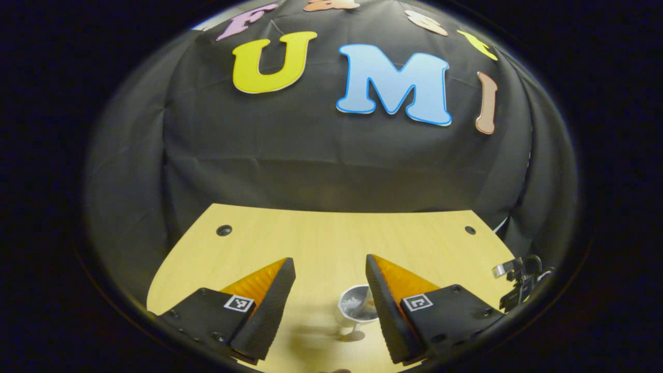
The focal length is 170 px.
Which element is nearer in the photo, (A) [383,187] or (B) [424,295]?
(B) [424,295]

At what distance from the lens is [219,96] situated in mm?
423

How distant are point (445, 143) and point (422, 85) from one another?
245mm

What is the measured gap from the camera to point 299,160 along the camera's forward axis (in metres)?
0.525

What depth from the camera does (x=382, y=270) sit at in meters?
0.110

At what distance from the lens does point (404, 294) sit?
0.241 ft

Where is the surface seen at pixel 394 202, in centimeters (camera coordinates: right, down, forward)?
(23.4, 5.6, 58.0)

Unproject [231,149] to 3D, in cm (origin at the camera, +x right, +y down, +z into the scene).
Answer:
(-35.9, -16.0, 50.8)

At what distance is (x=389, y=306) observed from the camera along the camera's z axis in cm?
6.5

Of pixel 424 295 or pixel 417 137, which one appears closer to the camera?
pixel 424 295

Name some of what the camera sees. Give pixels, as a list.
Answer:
- desk (321, 233)
- cup (356, 305)

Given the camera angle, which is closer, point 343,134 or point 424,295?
point 424,295

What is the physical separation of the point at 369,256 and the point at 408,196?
504 mm

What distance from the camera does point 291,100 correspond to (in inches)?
17.57

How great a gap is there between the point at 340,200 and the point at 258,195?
30.5 centimetres

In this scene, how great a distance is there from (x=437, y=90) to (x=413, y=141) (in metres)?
0.238

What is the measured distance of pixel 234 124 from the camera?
471 millimetres

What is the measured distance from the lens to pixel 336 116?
1.536 ft
